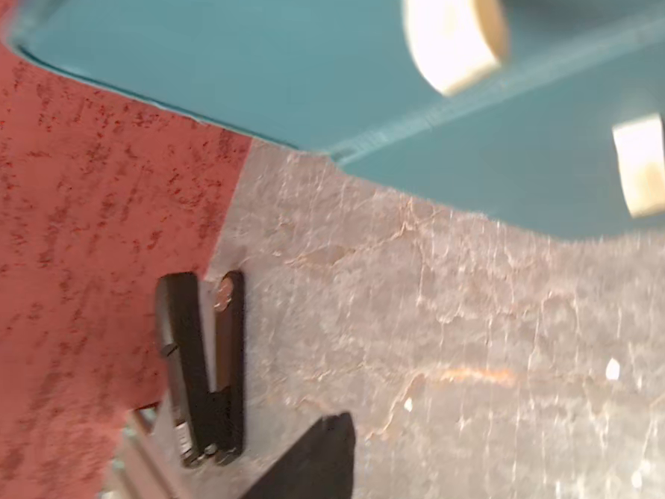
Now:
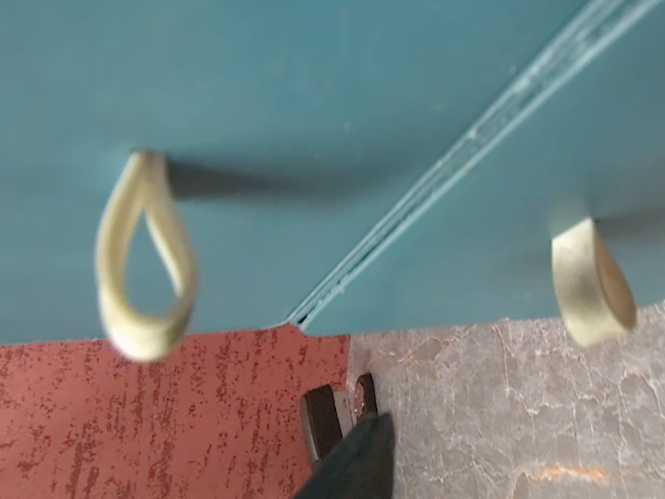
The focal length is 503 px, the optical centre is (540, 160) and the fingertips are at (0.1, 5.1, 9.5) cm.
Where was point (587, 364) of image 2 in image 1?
[512, 284]
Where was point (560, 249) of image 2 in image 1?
[623, 138]
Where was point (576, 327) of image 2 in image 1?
[633, 198]
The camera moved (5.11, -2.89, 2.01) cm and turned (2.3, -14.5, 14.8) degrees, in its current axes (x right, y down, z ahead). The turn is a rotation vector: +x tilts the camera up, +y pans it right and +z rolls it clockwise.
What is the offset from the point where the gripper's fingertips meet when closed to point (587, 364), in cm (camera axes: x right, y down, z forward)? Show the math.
Match in image 1: (512, 284)
Lens distortion: small
Without the rotation = (512, 284) rotated by (-2.3, 14.5, -14.8) degrees = (677, 295)
Disparity in x = 677 - 587 = 90 px
Pixels from centre = 677 - 540 = 137 px
Depth = (focal length × move right - pixels from centre × move ahead) / disparity = (503 × 5.11 - 137 × 2.01) / 90 = (2570.33 - 275.37) / 90 = 2294.96 / 90 = 25.5 cm
Right of the camera ≈ 2.4 cm
Down from the camera ≈ 9.7 cm
Offset = (right, down, depth) - fingertips = (2.4, 9.7, 25.5) - (0.1, 5.1, 9.5) = (2.3, 4.6, 16.0) cm
Would the fingertips close on that exact spot? no
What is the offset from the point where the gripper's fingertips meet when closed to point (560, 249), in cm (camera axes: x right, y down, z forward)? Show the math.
Match in image 1: (623, 138)
Lens distortion: small
Without the rotation = (623, 138) rotated by (-2.3, 14.5, -14.8) degrees = (754, 118)
Disparity in x = 754 - 560 = 194 px
Pixels from centre = 754 - 540 = 214 px
Depth = (focal length × move right - pixels from centre × move ahead) / disparity = (503 × 5.11 - 214 × 2.01) / 194 = (2570.33 - 430.14) / 194 = 2140.19 / 194 = 11.0 cm
Right of the camera ≈ 0.4 cm
Down from the camera ≈ 1.8 cm
Offset = (right, down, depth) - fingertips = (0.4, 1.8, 11.0) - (0.1, 5.1, 9.5) = (0.3, -3.3, 1.5) cm
Would the fingertips close on that exact spot? no
